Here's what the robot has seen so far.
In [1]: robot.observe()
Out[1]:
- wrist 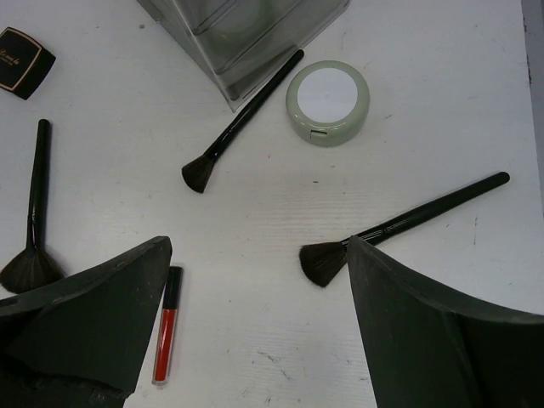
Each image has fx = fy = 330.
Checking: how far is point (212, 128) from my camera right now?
33.7 centimetres
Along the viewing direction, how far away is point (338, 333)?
28.5 centimetres
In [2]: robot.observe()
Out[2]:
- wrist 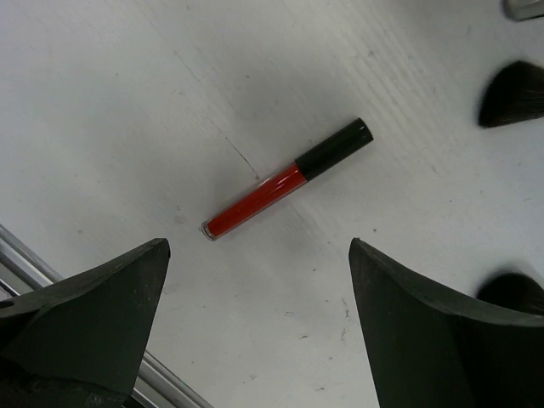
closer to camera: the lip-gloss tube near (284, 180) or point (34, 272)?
the lip-gloss tube near (284, 180)
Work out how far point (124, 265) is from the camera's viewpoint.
10.7 centimetres
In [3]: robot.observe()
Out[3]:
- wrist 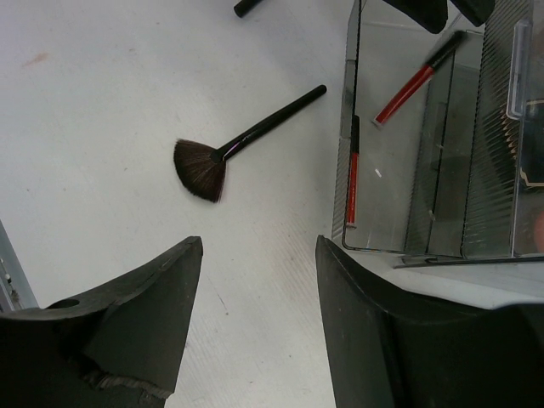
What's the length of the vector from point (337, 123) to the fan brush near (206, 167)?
15.3 centimetres
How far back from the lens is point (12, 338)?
4.6 centimetres
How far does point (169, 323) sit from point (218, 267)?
23.0 centimetres
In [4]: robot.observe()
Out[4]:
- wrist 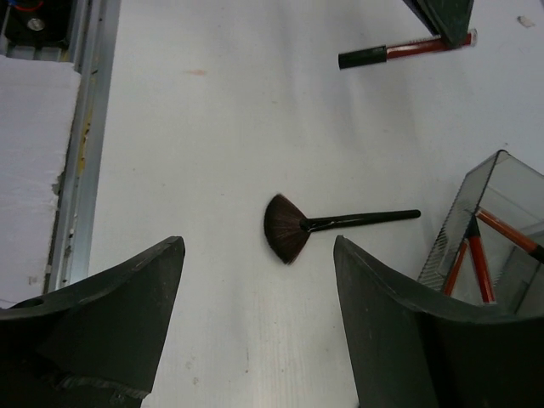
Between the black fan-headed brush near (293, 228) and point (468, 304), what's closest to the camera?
point (468, 304)
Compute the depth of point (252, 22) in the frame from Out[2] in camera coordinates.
15.5 centimetres
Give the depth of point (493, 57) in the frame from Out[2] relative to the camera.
15.0 centimetres
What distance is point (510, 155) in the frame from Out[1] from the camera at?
28.8 centimetres
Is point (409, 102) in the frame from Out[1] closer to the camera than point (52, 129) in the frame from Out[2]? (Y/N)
N
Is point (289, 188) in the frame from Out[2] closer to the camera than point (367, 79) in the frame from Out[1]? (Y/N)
Y
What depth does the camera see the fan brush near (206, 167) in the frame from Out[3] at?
34.4 centimetres
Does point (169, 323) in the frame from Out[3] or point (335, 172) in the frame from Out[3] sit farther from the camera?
point (335, 172) in the frame from Out[3]
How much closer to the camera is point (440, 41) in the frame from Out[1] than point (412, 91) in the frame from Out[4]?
15.5 centimetres
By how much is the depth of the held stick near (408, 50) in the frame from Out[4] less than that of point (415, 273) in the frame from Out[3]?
7.4 centimetres
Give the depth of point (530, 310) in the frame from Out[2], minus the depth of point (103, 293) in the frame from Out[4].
10.3 centimetres
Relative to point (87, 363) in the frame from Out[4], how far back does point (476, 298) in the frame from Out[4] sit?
30.4 centimetres
